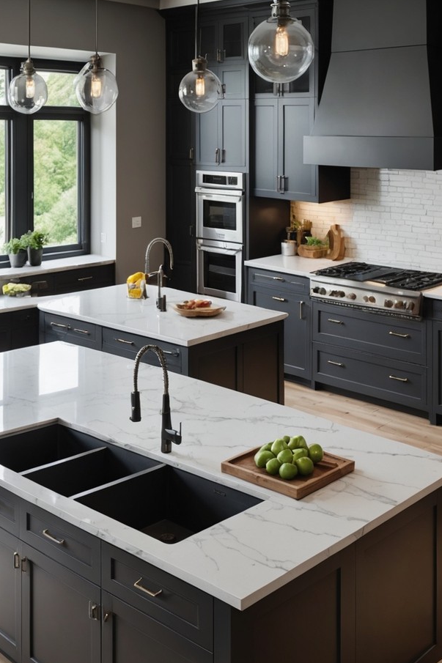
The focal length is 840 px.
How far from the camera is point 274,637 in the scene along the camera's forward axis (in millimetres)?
2481

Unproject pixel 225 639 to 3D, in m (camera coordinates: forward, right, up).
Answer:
(2.34, 0.01, -0.84)

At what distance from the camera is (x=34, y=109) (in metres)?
4.39

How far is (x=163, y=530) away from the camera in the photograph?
3.21 meters

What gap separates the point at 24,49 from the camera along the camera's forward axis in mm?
6964

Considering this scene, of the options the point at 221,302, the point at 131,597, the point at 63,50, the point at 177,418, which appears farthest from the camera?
the point at 63,50

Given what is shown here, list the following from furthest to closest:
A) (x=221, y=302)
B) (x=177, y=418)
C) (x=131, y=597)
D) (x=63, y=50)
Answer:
1. (x=63, y=50)
2. (x=221, y=302)
3. (x=177, y=418)
4. (x=131, y=597)

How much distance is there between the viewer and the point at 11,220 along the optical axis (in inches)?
297

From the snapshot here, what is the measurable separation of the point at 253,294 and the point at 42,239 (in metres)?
1.94

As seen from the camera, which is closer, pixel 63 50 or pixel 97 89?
pixel 97 89

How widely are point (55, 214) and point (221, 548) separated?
5892 millimetres

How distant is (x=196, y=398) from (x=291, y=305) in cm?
327

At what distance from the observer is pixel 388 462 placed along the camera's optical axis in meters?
3.17

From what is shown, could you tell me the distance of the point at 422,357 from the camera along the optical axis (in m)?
6.20

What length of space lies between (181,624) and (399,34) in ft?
16.0

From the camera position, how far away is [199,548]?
8.23ft

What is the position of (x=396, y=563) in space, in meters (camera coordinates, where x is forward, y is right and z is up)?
(2.98, 0.61, -0.80)

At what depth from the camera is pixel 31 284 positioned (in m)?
7.23

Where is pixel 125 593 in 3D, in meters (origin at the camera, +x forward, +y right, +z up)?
(2.66, -0.30, -0.82)

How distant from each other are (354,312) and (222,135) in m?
2.20

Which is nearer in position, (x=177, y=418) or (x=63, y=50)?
(x=177, y=418)

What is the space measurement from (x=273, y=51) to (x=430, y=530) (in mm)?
1859

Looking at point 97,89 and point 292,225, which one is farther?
point 292,225
